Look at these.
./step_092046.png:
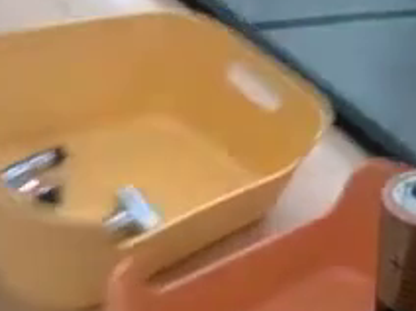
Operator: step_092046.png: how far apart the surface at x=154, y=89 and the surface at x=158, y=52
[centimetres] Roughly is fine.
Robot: Approximately 3 cm
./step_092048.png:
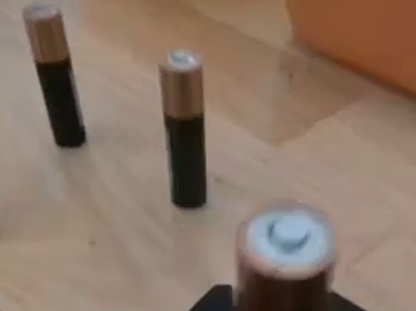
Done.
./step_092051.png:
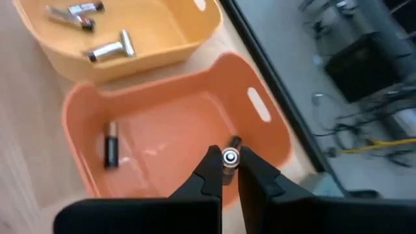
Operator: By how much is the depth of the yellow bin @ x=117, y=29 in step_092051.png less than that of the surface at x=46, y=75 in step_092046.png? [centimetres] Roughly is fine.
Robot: 12 cm
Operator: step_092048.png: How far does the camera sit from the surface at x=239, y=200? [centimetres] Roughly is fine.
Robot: Approximately 15 cm
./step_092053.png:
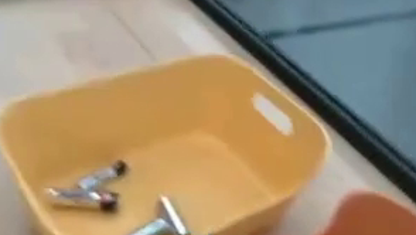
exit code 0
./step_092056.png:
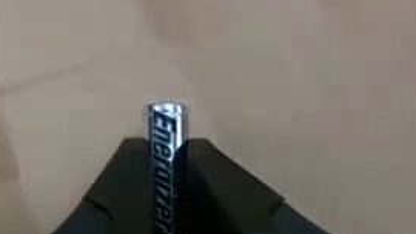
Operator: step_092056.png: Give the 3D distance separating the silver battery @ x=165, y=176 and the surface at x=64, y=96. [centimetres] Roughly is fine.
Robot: Approximately 4 cm
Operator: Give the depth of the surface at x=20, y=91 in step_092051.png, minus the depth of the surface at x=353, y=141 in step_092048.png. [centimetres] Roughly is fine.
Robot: 4 cm
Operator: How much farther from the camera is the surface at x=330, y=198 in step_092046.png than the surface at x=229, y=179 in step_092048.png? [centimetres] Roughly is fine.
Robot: 30 cm
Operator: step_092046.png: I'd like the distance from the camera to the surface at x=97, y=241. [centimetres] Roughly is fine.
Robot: Approximately 28 cm
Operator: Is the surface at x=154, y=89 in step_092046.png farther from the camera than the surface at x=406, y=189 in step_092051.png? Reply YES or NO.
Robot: NO
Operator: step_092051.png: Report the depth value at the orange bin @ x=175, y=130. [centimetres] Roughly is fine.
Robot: Approximately 26 cm
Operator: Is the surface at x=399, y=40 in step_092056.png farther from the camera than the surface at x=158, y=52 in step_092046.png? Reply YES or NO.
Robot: NO
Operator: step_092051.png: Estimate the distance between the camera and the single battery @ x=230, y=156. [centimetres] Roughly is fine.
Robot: Approximately 9 cm
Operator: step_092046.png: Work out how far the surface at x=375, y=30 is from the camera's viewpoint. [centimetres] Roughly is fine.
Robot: Approximately 296 cm
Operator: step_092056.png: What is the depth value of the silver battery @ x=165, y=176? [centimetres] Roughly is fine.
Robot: Approximately 9 cm
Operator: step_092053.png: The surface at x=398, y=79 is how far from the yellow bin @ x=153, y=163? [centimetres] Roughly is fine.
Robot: Approximately 219 cm
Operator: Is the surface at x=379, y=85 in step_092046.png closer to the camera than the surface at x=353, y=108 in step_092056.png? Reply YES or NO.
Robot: NO
